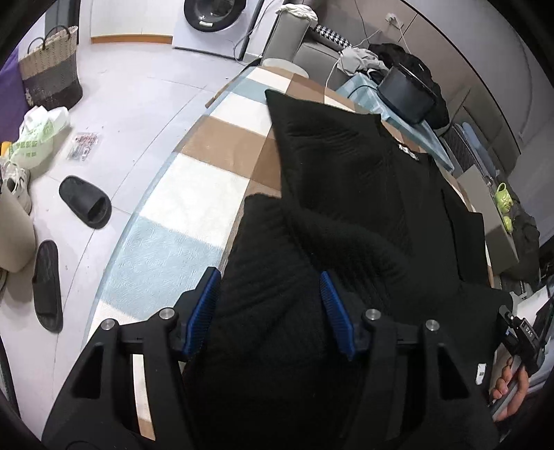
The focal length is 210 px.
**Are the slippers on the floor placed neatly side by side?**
No, they are lying apart from each other on the floor.

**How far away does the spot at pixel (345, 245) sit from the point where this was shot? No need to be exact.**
163 millimeters.

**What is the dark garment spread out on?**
A checked surface in brown, white and pale blue

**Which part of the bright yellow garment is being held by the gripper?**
The garment in front of the gripper is black, not bright yellow.

